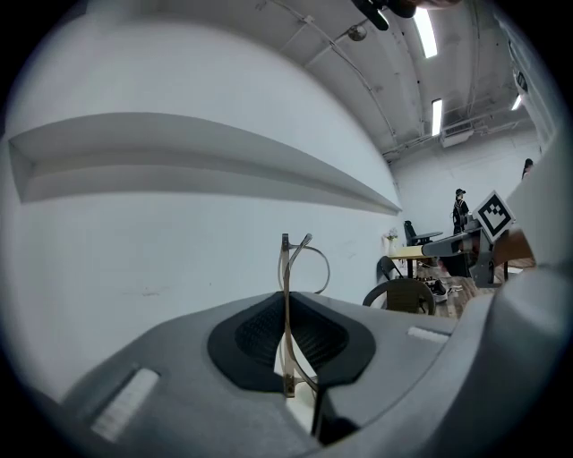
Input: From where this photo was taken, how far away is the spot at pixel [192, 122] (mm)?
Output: 273 millimetres
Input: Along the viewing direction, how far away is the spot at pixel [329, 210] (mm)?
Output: 854 millimetres
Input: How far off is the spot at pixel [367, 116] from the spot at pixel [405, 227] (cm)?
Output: 302.6 centimetres
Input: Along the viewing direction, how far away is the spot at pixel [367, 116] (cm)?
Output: 189.9 centimetres
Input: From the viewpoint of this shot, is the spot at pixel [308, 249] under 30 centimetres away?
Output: No
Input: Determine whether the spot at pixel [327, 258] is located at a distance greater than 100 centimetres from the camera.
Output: No
